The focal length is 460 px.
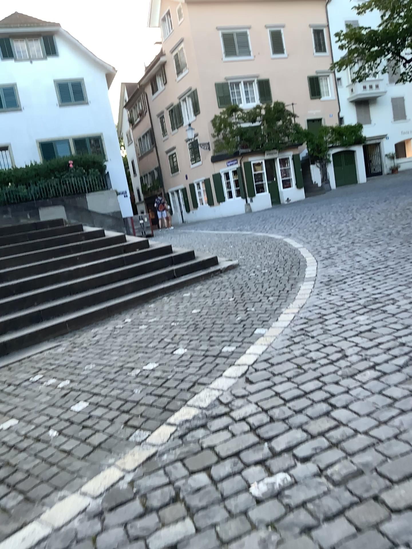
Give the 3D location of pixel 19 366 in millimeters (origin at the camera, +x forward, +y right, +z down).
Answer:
(4180, -1696, 898)

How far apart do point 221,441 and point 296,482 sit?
547 millimetres

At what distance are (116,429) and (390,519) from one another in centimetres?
163

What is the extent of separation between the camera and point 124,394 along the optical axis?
10.5ft

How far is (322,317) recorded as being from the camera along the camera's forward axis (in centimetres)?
411

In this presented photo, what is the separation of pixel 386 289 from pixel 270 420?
2.54 m

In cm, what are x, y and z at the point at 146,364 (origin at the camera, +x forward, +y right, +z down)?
(374, -48, 79)

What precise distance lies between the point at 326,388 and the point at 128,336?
2412mm

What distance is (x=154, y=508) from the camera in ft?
6.55

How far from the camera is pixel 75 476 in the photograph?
234 cm

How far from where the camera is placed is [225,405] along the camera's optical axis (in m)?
2.81

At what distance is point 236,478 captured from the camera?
6.82 feet

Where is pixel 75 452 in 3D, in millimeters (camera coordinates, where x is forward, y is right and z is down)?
(2561, -727, 1031)

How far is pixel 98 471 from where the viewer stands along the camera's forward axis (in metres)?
2.35

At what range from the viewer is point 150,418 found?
282 cm

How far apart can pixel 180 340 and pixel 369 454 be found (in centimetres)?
242

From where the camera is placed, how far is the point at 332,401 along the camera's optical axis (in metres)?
2.58
